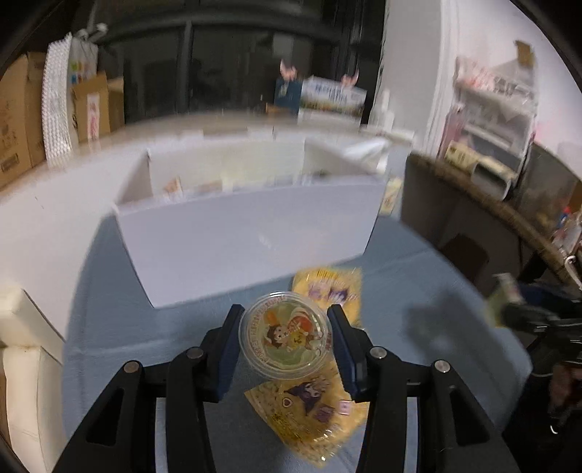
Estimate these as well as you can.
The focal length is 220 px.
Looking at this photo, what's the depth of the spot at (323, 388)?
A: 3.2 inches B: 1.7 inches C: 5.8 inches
C: 5.8 inches
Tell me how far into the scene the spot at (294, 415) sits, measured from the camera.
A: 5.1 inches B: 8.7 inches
A: 5.1 inches
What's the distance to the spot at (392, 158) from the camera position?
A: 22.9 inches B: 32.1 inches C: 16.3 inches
A: 22.9 inches
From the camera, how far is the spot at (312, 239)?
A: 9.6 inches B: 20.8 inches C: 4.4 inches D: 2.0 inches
A: 9.6 inches
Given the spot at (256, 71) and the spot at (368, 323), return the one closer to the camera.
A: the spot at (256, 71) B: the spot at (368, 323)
B: the spot at (368, 323)
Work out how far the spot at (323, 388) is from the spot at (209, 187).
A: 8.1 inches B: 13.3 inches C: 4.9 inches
B: 13.3 inches
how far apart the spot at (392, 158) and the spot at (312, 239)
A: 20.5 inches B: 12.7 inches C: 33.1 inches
A: 20.5 inches
